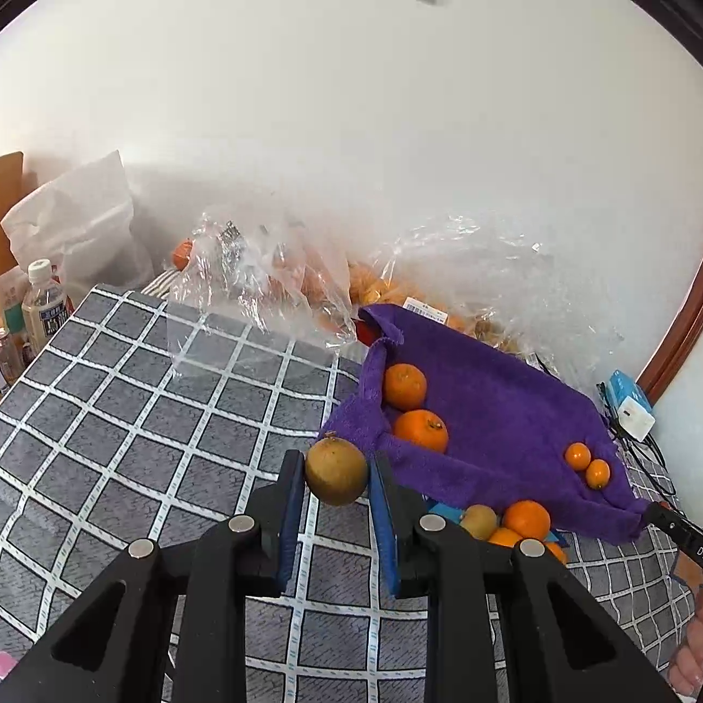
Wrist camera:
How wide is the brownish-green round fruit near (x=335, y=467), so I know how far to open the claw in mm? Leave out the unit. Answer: 21
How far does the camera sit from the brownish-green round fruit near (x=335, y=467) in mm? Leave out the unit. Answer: 104
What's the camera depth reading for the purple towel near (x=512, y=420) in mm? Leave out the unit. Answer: 323
